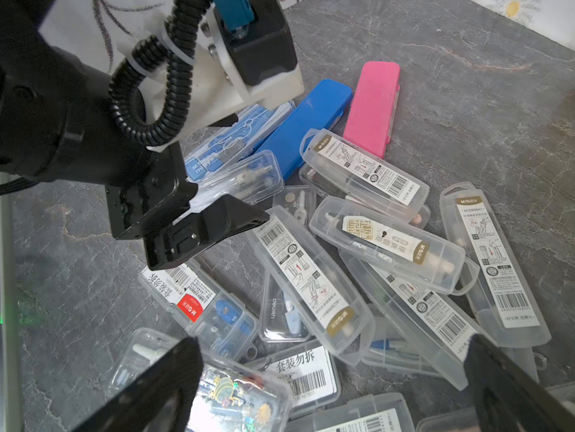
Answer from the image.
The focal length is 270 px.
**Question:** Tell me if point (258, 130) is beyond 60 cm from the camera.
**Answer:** no

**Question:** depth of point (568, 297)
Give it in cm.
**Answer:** 19.3 cm

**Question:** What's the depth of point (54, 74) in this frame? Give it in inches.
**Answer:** 4.9 in

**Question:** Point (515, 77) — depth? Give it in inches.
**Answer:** 12.0 in

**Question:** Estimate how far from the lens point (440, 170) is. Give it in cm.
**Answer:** 27.4 cm

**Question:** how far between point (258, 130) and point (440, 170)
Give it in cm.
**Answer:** 22.0 cm

